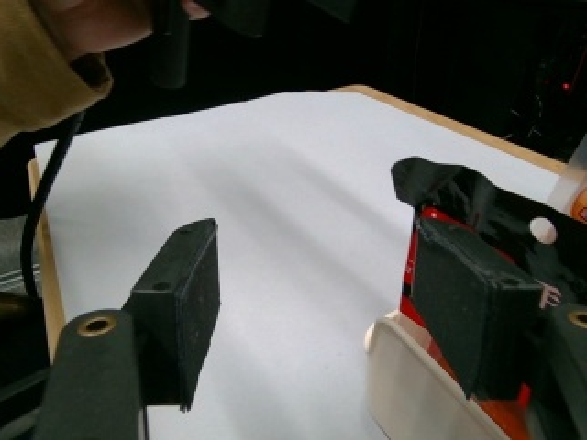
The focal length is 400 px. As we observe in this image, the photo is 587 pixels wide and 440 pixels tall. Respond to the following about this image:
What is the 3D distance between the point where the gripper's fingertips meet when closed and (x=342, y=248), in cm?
24.2

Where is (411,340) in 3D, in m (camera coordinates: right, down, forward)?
(0.048, 0.049, 0.164)

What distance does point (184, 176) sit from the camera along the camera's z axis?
45.6cm

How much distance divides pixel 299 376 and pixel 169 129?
1.410 feet

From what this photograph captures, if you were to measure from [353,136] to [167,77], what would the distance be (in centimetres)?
32.6

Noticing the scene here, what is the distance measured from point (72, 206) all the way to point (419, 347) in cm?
37.9

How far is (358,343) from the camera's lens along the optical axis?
26.9cm

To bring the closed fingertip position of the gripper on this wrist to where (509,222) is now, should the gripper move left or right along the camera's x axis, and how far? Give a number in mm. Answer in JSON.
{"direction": "right", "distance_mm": 60}

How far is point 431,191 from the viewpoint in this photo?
15.4cm

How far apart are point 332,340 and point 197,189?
23.8 centimetres

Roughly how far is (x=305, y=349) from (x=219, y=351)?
5.7 centimetres

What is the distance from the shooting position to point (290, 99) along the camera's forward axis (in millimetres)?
662

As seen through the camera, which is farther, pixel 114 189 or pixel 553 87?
pixel 553 87

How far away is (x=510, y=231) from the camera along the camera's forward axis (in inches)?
4.83

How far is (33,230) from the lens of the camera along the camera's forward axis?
388mm

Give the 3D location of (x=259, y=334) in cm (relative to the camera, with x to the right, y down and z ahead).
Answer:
(-2.4, 7.9, 27.5)

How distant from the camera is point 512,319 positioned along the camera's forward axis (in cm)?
6.9

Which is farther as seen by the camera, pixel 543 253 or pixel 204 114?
pixel 204 114

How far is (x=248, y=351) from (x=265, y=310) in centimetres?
3.6

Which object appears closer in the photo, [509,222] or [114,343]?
[114,343]

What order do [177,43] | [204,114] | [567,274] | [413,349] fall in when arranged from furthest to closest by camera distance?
[204,114] → [177,43] → [413,349] → [567,274]

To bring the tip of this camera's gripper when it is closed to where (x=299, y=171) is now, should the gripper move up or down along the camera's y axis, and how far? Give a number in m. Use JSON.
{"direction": "up", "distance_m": 0.063}

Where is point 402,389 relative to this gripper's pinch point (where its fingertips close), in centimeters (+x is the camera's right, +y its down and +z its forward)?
(4.3, 6.9, 6.6)

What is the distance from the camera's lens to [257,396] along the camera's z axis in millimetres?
238

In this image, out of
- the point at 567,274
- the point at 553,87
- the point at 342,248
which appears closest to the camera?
the point at 567,274

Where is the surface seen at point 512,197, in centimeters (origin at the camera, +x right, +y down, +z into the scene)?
(7.0, -0.7, 12.8)

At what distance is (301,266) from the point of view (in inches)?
13.08
